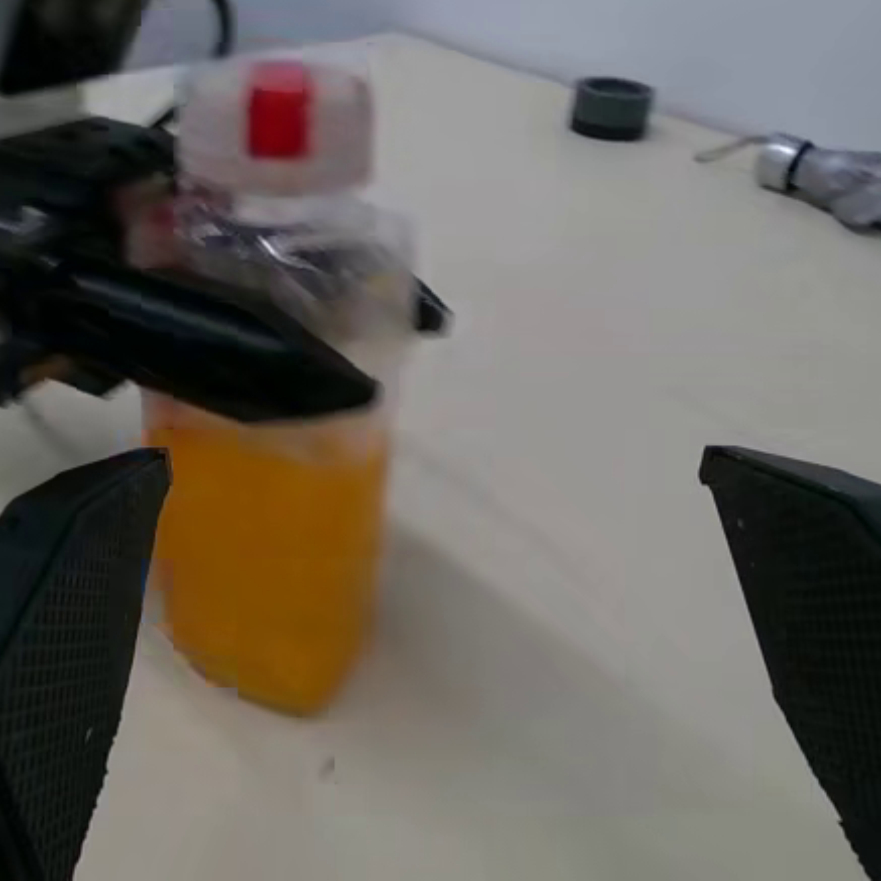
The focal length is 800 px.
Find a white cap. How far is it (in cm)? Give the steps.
Position in the image: (271, 126)
Endpoints: (181, 123), (372, 132)
Apparent size = √((372 − 181)² + (132 − 123)²) = 191 px
Actual size ≈ 3.7 cm
Distance = focal length × actual size / apparent size = 800 × 3.7 / 191 = 15.5 cm
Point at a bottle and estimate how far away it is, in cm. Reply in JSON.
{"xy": [289, 482], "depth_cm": 16.7}
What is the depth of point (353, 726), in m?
0.209
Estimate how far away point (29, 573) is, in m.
0.068
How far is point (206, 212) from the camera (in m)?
0.152
